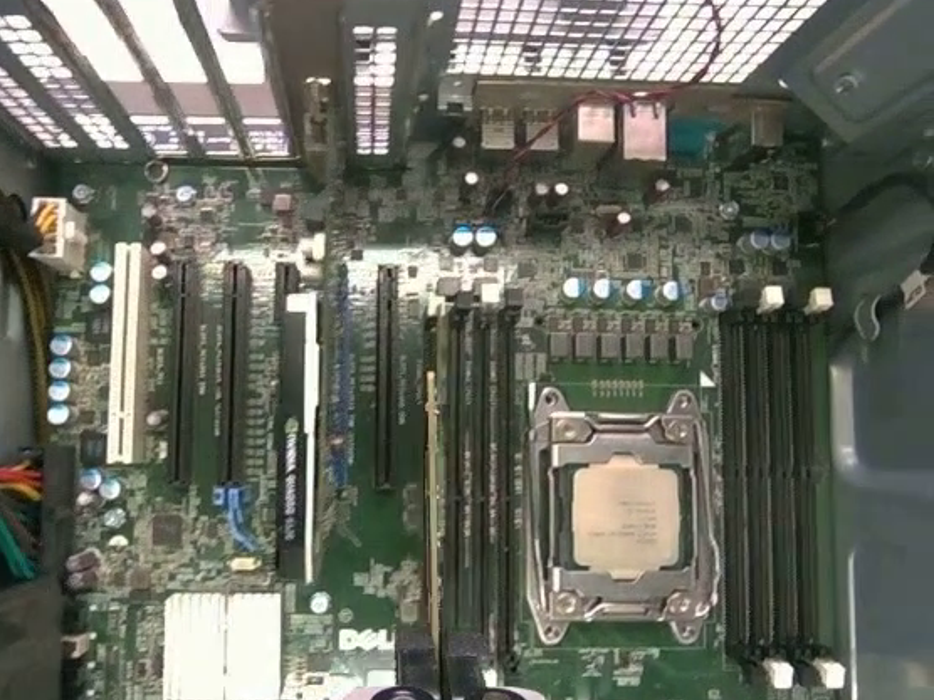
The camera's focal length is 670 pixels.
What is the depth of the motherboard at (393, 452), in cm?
27.2
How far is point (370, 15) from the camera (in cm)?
17.8
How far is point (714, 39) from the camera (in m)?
0.213
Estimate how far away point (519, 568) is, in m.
0.267
